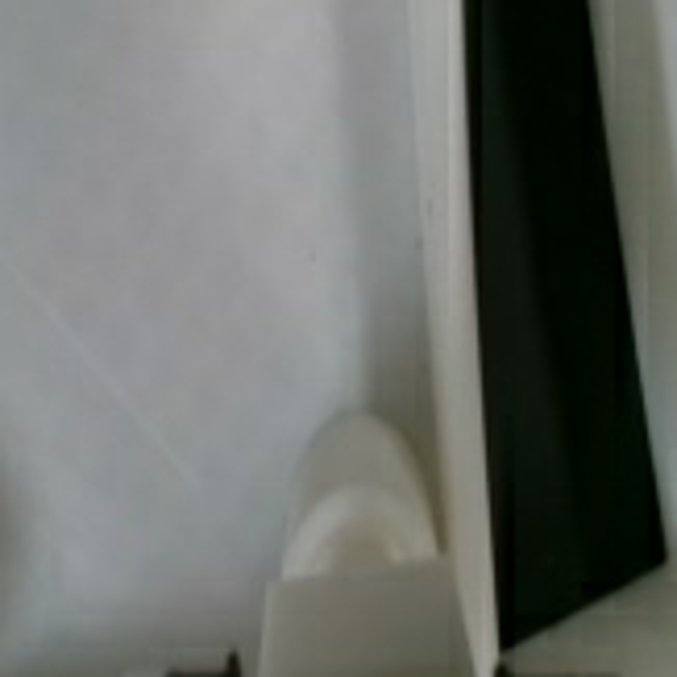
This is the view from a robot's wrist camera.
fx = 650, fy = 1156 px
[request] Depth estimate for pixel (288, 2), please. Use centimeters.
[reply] 13 cm.
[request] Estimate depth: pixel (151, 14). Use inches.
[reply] 5 in.
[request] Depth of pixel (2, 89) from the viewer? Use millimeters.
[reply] 137 mm.
